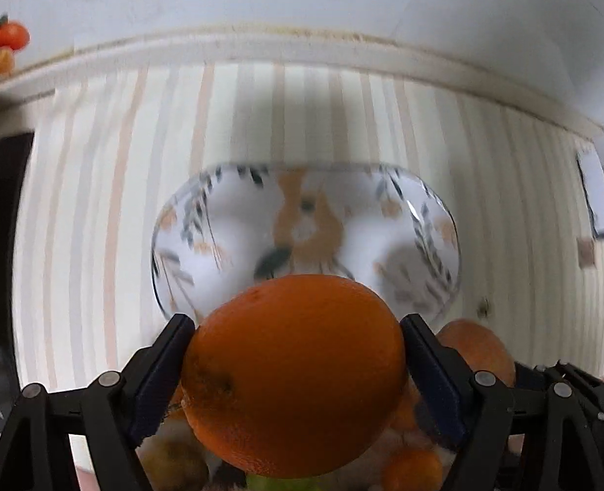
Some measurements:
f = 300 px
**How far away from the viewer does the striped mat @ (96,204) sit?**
25.1 cm.

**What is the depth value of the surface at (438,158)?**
It's about 31.1 cm away.

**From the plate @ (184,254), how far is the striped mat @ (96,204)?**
It's about 11.6 cm.

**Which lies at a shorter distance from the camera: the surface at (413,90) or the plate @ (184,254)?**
The plate @ (184,254) is in front.

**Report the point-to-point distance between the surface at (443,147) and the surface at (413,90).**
Looks like 8.2 cm.

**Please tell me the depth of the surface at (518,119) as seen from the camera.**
Maybe 35.0 cm.

